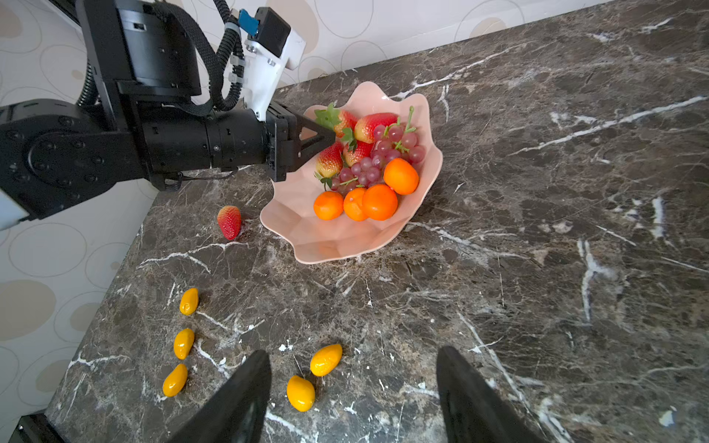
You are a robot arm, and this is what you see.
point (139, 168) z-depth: 19.9 cm
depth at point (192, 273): 44.9 cm
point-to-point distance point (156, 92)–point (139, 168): 5.8 cm
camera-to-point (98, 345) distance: 48.1 cm
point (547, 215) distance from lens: 26.2 cm
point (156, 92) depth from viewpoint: 19.5 cm
